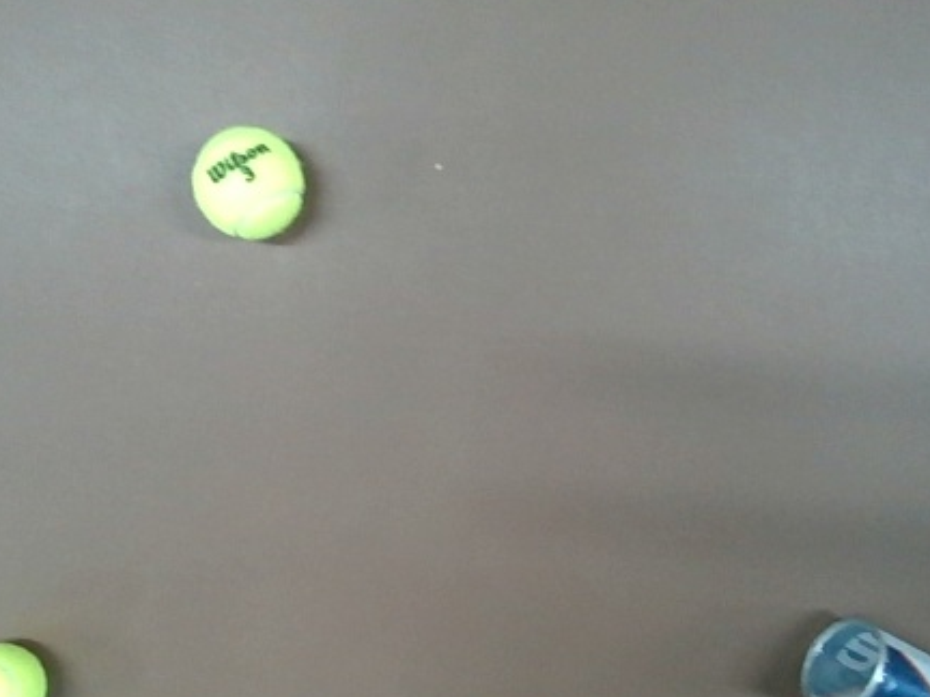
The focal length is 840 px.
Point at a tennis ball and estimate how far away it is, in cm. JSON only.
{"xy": [250, 177], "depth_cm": 50.7}
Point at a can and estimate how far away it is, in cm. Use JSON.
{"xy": [866, 678], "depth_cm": 58.3}
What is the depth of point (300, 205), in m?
0.538
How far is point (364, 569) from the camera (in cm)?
63.6
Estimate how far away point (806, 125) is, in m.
0.547
